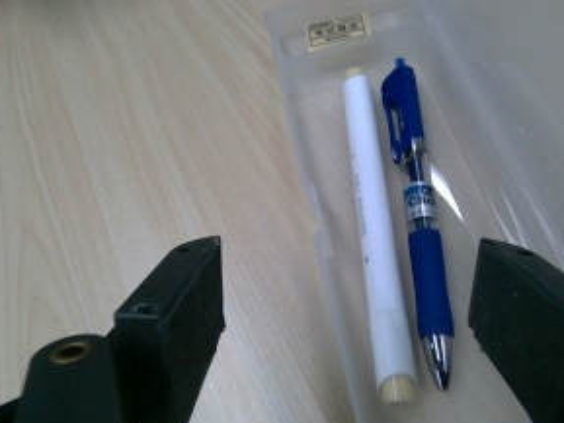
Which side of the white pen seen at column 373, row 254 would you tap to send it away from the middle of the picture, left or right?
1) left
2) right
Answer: 1
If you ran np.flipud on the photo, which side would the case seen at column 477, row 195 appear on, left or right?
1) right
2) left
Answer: 1
